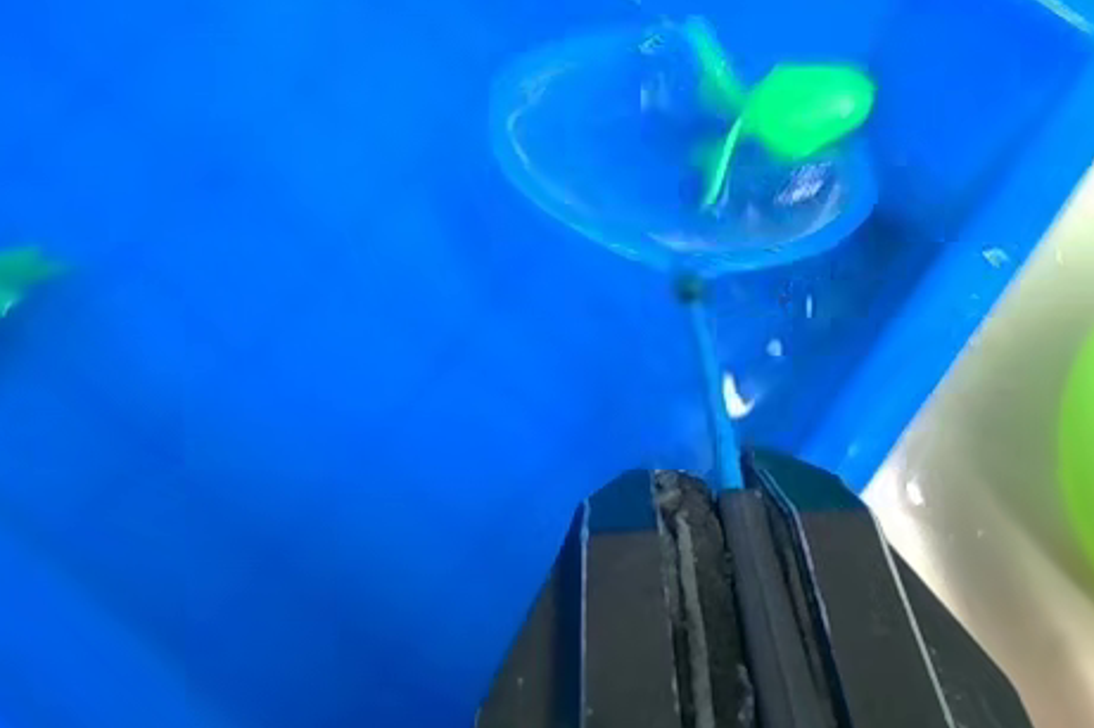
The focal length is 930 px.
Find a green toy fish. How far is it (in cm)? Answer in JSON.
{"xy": [774, 112], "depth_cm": 17.2}
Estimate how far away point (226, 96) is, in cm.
20.5
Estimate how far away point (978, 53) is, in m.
0.175
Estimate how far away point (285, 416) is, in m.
0.185
